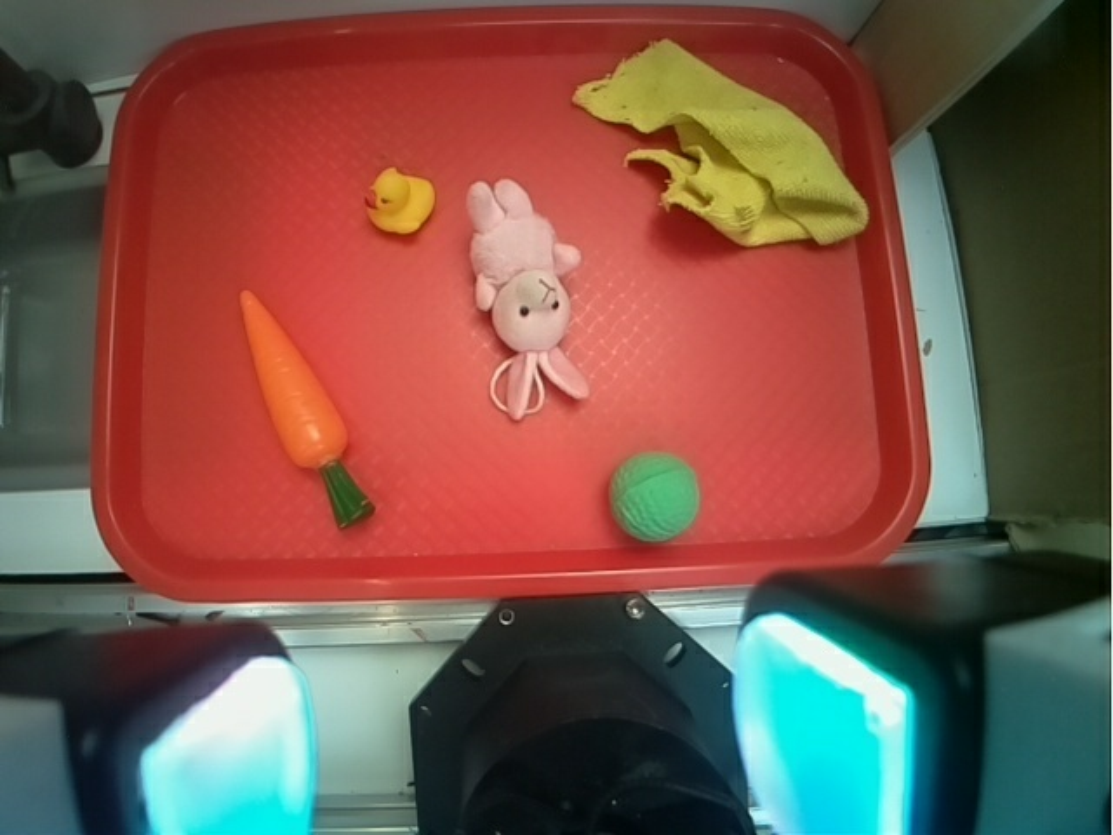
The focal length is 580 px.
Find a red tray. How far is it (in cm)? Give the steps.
Pixel: (870, 348)
Opposite edges: (98, 318), (908, 287)
Size in the image = √((908 - 98)² + (318 - 287)²) = 811 px
True size ≈ 40.1 cm
Distance = focal length · true size / size in the image = 580 · 40.1 / 811 = 28.7 cm
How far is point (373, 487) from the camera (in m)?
0.28
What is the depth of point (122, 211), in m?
0.27
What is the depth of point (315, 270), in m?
0.28
